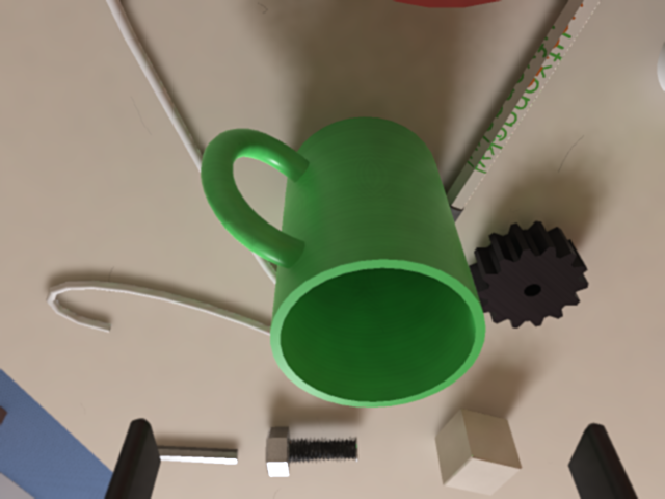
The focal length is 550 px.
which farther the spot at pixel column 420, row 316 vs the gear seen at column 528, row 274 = the gear seen at column 528, row 274
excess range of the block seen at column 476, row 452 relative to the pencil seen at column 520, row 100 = 0.11 m
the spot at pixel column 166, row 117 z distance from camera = 0.22 m
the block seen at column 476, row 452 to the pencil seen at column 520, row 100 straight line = 0.21 m
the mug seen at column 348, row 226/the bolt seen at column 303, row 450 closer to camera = the mug
